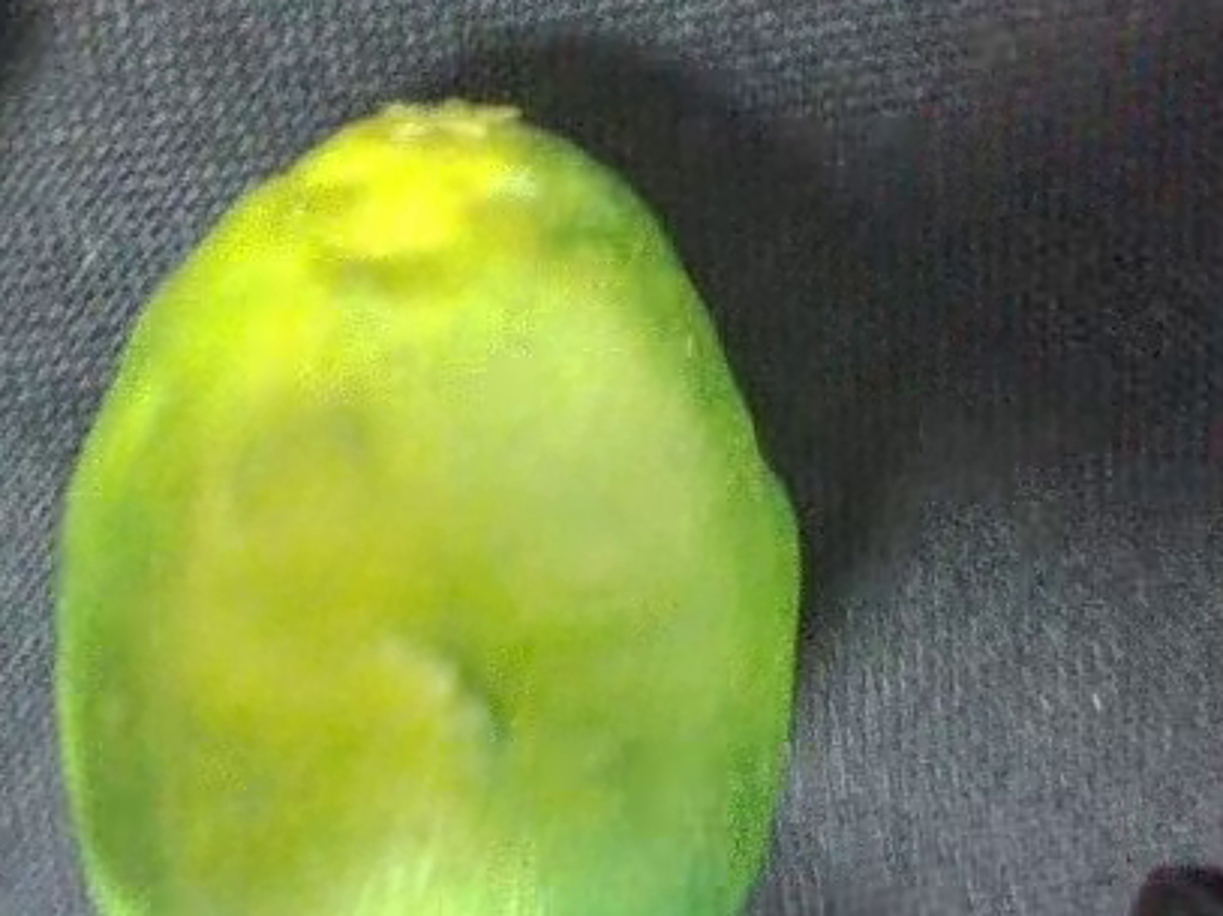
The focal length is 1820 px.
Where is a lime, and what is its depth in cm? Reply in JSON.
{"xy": [431, 611], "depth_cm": 12.9}
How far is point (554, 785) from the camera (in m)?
0.131
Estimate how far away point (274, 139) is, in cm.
16.9
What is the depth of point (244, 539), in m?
0.132
